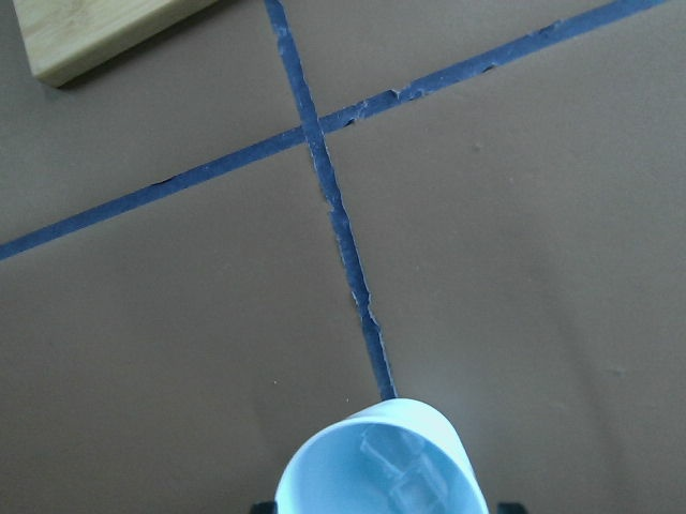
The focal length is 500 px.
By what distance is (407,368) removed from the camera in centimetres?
25.5

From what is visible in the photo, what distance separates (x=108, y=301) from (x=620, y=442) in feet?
0.94

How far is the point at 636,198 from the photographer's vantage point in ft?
0.77

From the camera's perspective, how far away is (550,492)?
0.773 ft

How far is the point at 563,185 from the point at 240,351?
190 mm

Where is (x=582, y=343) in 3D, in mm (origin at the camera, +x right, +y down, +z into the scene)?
(114, 42, 236)

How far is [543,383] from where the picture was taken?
0.24 metres

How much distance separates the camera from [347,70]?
27.2 cm

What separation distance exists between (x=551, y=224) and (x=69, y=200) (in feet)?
0.93

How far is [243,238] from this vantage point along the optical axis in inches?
11.04

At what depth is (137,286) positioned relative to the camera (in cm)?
29.5

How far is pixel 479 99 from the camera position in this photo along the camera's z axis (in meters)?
0.25

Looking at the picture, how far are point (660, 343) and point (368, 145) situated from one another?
171 mm

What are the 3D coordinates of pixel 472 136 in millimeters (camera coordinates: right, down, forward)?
(65, -61, 254)

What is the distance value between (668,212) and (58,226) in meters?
0.34

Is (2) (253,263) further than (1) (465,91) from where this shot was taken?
Yes

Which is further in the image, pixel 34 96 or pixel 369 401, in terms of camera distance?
pixel 34 96

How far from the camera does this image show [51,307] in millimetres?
308

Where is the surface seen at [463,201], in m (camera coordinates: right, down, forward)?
(0.061, -0.027, 0.253)

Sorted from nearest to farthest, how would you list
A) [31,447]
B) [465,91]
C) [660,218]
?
1. [660,218]
2. [465,91]
3. [31,447]

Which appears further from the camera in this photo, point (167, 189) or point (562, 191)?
point (167, 189)

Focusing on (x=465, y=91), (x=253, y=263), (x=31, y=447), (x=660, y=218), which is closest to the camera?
(x=660, y=218)

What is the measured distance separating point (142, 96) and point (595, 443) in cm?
31.2
